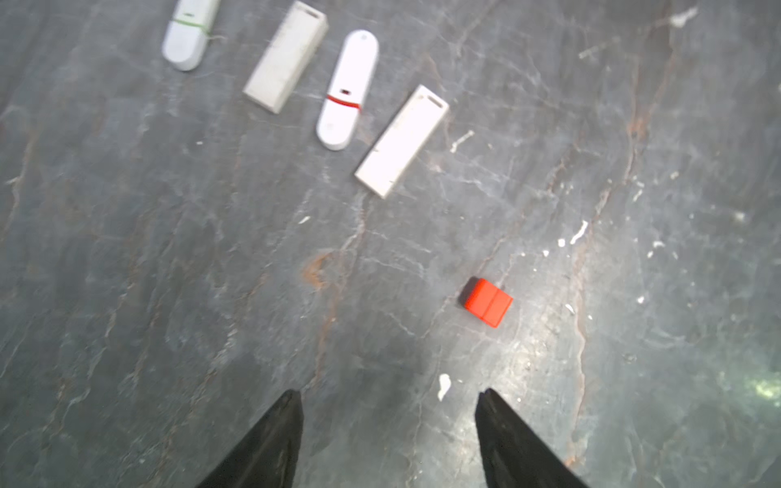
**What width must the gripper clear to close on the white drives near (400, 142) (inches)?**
0.8 in

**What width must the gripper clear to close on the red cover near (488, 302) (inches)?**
0.7 in

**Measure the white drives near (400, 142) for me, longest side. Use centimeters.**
5.7 cm

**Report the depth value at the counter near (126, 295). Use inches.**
5.6 in

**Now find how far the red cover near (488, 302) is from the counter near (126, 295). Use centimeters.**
18.6 cm

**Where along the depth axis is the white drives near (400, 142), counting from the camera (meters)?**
0.139 m

